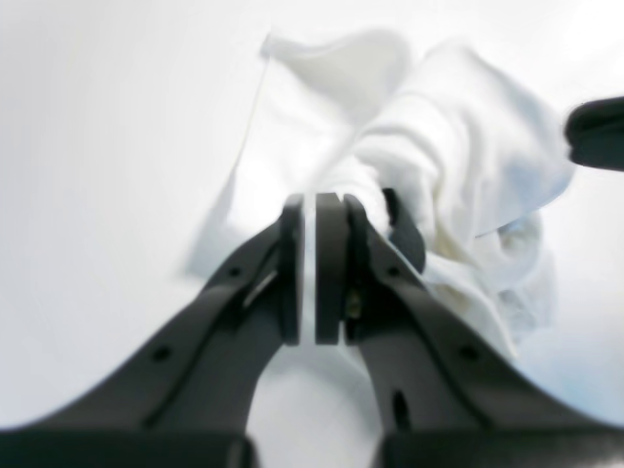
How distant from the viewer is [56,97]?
7.83 inches

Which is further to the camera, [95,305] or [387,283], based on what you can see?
[95,305]

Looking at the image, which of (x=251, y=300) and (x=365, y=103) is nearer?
(x=251, y=300)

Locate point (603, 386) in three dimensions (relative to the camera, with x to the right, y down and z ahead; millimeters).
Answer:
(203, 106, 237)

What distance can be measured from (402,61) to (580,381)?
26.0 cm

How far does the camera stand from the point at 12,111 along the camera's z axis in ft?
0.627

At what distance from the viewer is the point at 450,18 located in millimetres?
298

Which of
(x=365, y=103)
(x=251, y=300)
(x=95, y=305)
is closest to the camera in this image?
(x=251, y=300)

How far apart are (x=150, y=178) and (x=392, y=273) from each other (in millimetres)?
164

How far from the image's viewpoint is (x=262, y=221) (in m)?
0.209

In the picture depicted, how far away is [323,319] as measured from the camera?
0.318 feet

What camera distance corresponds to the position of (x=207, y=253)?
19.6 centimetres

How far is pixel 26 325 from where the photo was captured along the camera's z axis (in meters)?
0.166

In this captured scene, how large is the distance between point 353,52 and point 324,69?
2.9 cm

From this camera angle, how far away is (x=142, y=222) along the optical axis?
0.192 metres

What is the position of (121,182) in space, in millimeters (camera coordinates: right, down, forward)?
(-104, -28, 195)

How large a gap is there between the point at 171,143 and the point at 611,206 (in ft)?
1.118
